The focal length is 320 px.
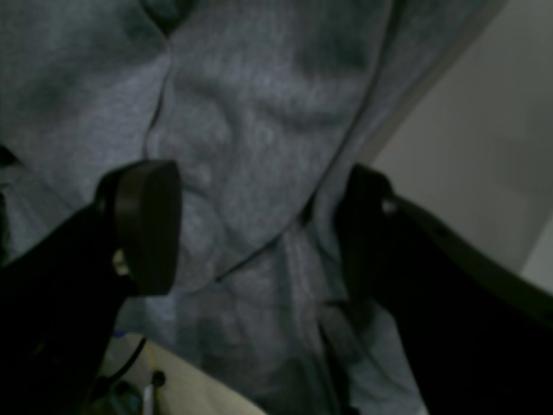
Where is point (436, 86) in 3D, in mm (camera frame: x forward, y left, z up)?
(95, -47, 36)

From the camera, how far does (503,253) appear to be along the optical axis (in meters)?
0.106

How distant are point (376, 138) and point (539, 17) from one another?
0.050 metres

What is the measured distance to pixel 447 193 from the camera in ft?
0.351

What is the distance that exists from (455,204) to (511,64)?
42 mm

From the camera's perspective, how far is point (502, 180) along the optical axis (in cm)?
10.0

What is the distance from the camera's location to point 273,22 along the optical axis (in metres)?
0.100

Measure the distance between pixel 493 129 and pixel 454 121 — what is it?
1.1 centimetres

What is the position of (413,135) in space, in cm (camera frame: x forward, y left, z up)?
(10.1, -4.3, 2.2)

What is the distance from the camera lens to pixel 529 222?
10.1 centimetres

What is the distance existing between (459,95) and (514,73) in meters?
0.013

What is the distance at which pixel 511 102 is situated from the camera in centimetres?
9.3

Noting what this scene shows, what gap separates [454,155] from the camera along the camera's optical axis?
103 mm

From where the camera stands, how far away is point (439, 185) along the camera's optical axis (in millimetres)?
107

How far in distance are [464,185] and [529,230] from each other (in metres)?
0.023

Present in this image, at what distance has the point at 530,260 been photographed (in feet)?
0.341

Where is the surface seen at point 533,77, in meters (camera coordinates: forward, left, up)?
(0.089, -0.070, 0.035)
